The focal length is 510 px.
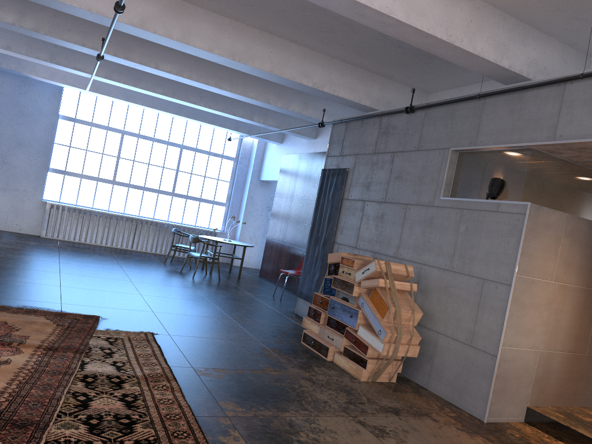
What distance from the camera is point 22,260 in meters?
8.68

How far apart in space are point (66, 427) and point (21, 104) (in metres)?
11.2

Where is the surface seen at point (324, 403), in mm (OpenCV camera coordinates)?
(57, 1511, 4548)

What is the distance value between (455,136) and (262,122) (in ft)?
19.5

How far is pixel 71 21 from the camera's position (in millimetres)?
7458

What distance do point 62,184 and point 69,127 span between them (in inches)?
56.0

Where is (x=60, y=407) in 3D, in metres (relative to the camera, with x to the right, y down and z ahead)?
(-1.70, 1.16, 3.39)

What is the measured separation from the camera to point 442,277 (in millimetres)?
5741

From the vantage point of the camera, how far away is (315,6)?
578 cm

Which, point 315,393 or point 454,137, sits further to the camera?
point 454,137

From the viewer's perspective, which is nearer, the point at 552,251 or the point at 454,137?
the point at 552,251

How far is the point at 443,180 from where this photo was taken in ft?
19.7

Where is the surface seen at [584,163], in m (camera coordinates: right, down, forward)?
(2.80, -0.73, 5.37)

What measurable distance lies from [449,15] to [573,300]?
3.12m

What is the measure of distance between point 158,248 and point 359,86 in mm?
8052

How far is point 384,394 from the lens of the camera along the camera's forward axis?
203 inches

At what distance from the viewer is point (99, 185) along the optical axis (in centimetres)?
1306

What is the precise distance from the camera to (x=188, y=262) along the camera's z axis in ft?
42.8

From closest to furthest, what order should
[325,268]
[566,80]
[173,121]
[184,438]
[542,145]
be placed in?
[184,438] → [566,80] → [542,145] → [325,268] → [173,121]

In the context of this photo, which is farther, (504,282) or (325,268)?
(325,268)

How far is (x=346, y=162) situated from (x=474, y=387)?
13.7 ft

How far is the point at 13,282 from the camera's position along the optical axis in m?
6.86

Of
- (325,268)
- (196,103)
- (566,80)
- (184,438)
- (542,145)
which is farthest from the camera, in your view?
(196,103)
